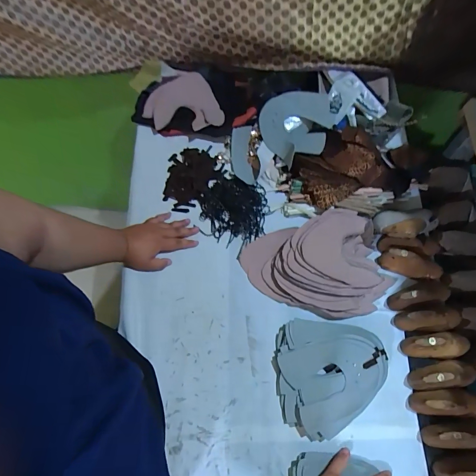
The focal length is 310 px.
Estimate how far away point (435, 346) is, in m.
0.602
